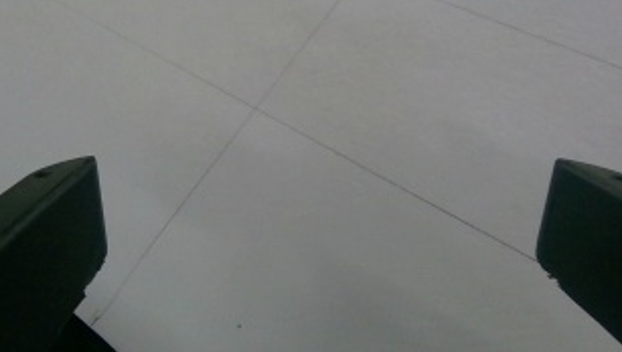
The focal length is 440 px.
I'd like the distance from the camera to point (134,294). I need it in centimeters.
Looks like 16.9 centimeters.
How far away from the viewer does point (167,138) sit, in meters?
Looks like 0.192 meters.
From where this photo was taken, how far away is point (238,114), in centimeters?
Depth: 19.4 centimeters.
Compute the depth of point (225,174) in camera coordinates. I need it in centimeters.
I'd estimate 18.4 centimeters.
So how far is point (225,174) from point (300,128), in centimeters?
Somewhere around 3.8 centimeters.
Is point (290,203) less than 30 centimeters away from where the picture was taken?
Yes
